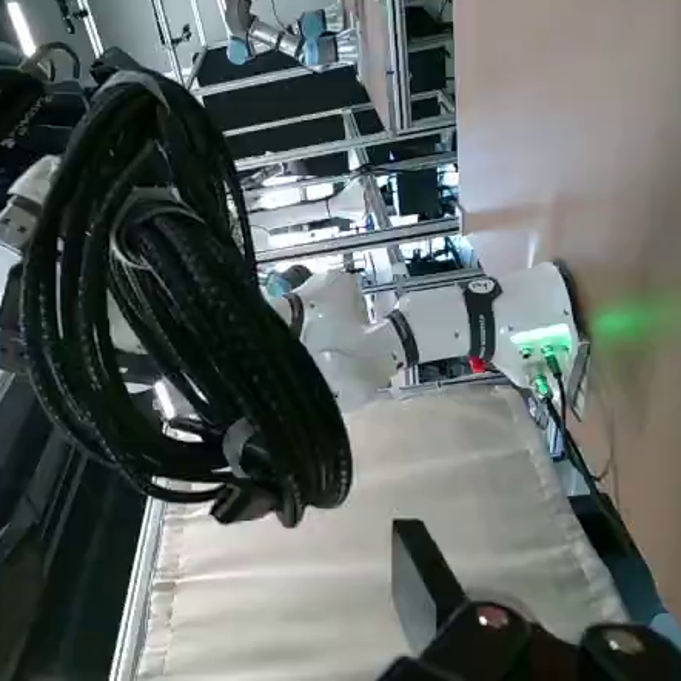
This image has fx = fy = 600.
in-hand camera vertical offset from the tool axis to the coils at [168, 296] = up 2.2 inches
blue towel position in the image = not in frame
